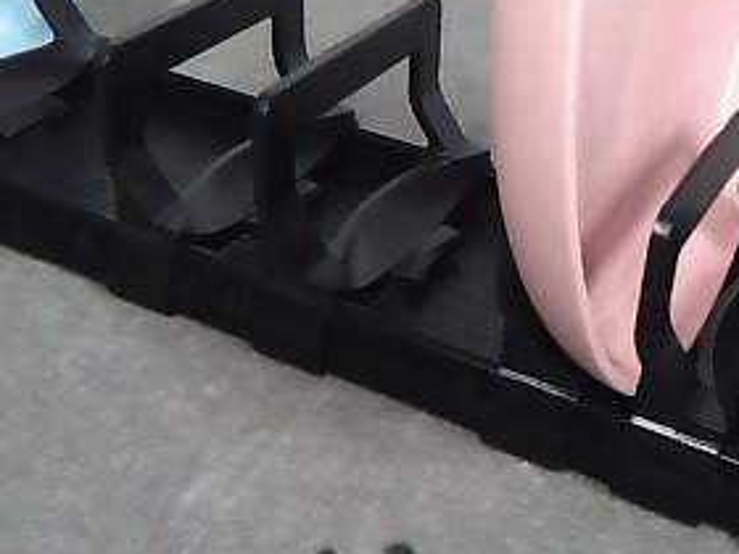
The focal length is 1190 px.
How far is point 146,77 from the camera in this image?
13.95 inches

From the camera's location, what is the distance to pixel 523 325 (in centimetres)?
32.1

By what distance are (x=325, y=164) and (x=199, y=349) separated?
95 mm

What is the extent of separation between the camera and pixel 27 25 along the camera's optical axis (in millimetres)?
468

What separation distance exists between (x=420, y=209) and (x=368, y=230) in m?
0.027

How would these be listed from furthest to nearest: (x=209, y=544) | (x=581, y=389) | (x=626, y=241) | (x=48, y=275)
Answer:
1. (x=48, y=275)
2. (x=626, y=241)
3. (x=581, y=389)
4. (x=209, y=544)

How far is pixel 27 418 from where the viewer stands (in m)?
0.316

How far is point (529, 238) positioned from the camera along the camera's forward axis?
0.816ft

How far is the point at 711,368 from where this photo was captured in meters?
0.304

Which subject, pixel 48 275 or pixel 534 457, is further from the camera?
pixel 48 275

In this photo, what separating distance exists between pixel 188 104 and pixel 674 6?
19.1 centimetres

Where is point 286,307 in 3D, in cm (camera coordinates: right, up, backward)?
(-2.3, -0.9, -33.4)

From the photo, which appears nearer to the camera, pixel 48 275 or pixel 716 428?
pixel 716 428

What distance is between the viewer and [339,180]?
0.413 meters

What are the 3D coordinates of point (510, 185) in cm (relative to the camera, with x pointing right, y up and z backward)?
(2.9, 1.9, -24.5)

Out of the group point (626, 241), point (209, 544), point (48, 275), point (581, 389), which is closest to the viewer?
point (209, 544)

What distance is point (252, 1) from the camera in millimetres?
399

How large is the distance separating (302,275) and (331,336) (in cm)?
1.9

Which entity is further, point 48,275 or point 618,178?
point 48,275

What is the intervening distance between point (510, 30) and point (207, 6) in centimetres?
17.1

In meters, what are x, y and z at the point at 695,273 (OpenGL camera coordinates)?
(0.096, 0.001, -0.354)

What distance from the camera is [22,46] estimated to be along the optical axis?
0.463m

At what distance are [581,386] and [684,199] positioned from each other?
5.4 cm
